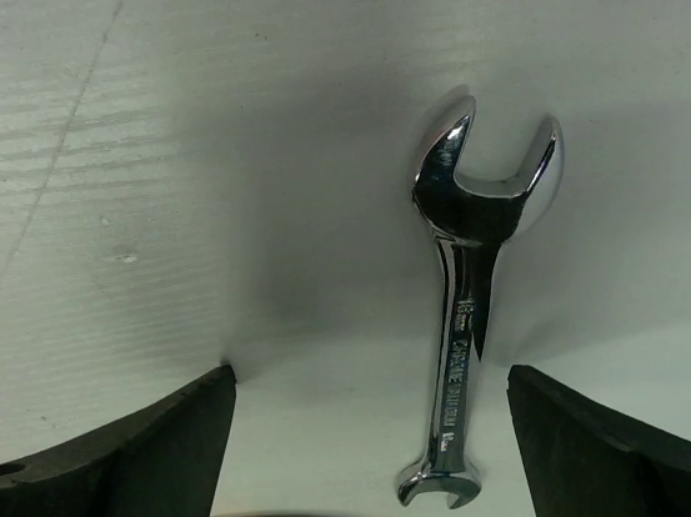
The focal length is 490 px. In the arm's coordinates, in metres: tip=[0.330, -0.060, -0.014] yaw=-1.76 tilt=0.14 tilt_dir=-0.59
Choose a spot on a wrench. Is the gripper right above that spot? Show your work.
Wrench: at (457, 337)
Going straight down, the gripper lands at: (368, 368)
Error right in the picture ≈ 0.025 m
Error up in the picture ≈ 0.016 m
Picture right, in the arm's axes = (cos(yaw), sin(yaw)) = (cos(-1.76), sin(-1.76)) = (-0.188, -0.982)
Picture up, in the arm's axes = (-sin(yaw), cos(yaw)) = (0.982, -0.188)
Move = error right × picture right + error up × picture up = 0.025 × (-0.188, -0.982) + 0.016 × (0.982, -0.188) = (0.011, -0.028) m
Target = tip + move = (0.330, -0.060) + (0.011, -0.028) = (0.341, -0.088) m
Distance to move = √(0.011² + (-0.028)²) = 0.030 m
Lined up (within 0.02 m)? 0.030 ≥ 0.02, so no
